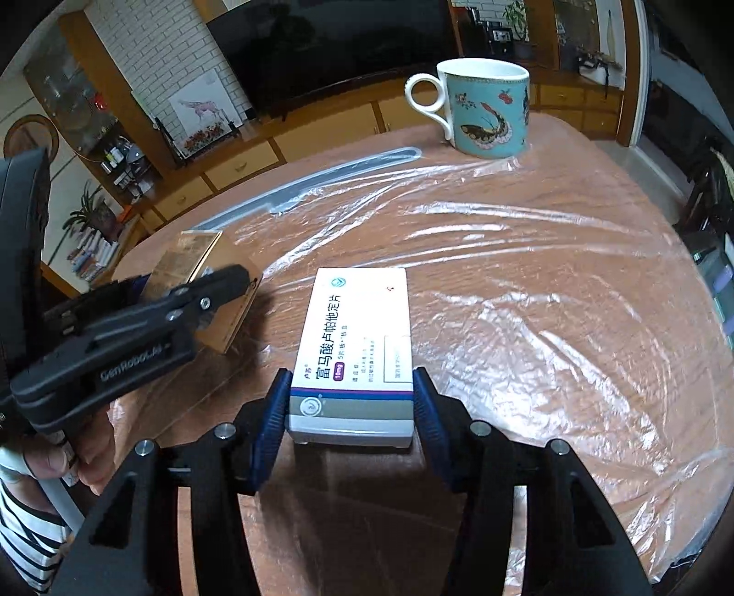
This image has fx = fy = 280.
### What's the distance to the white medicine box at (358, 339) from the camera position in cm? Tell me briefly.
Around 11.9 cm.

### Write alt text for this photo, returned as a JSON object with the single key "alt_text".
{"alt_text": "Gripper jaws around a white box with Chinese text on a plastic-covered wooden table, with a second gripper holding a brown box and a mug in the background."}

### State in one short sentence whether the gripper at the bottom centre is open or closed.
The gripper is partly open, with its jaws on either side of a box.

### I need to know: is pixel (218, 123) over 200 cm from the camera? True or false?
False.

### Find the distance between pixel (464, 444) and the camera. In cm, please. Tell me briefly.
Depth: 6.9 cm.

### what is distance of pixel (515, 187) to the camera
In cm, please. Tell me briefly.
Approximately 18.1 cm.

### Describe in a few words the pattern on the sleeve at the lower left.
Black and white stripes

